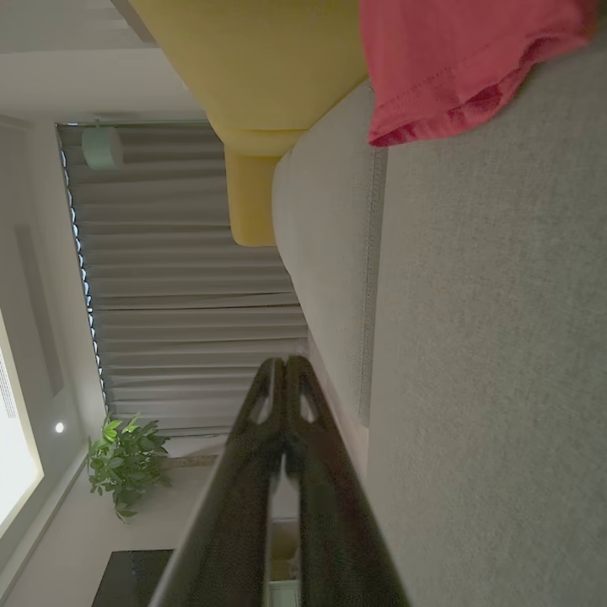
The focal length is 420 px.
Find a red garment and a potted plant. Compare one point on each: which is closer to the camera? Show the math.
Red garment: pixel (454, 51), depth ≈ 17.1 cm
Potted plant: pixel (125, 458), depth ≈ 337.7 cm
Comparison: 17.1 < 337.7
Answer: red garment
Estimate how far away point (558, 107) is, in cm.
14.6
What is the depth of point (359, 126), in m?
0.568
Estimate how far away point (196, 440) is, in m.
4.281
